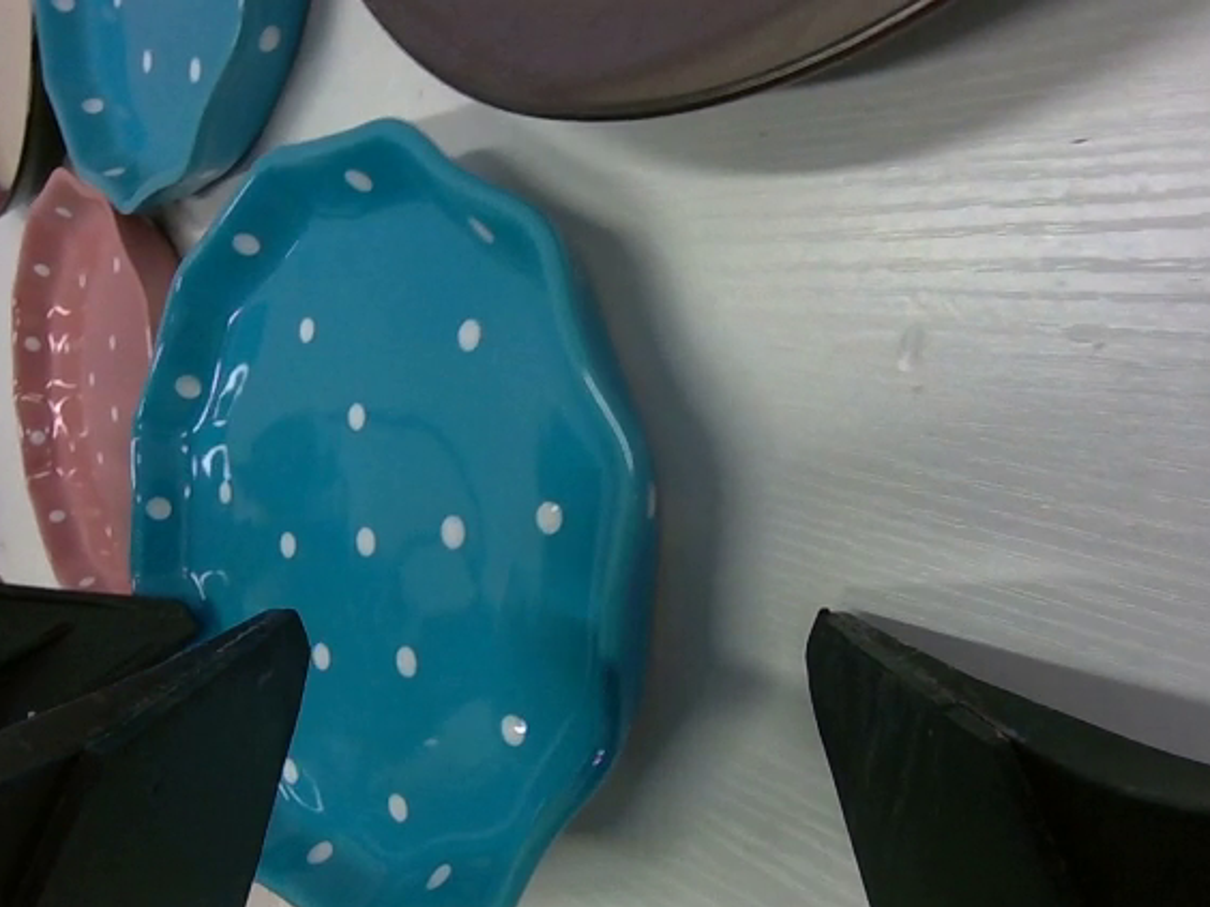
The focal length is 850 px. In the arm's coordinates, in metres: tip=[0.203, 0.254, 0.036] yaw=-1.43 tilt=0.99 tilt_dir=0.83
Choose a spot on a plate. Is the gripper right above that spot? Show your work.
Plate: at (389, 515)
Where the gripper would land: (610, 612)
Gap right in the image ~ -0.076 m
Gap up in the image ~ 0.011 m
Image right, in the arm's axes = (cos(yaw), sin(yaw)) = (cos(-1.43), sin(-1.43)) = (0.140, -0.990)
Image up, in the arm's axes = (-sin(yaw), cos(yaw)) = (0.990, 0.140)
Move = gap right * image right + gap up * image up = -0.076 * (0.140, -0.990) + 0.011 * (0.990, 0.140) = (0.000, 0.077) m
Target = tip + move = (0.203, 0.254) + (0.000, 0.077) = (0.203, 0.331) m
Length of the move = sqrt(0.000**2 + 0.077**2) = 0.077 m
Lined up (within 0.02 m)? 0.077 >= 0.02, so no
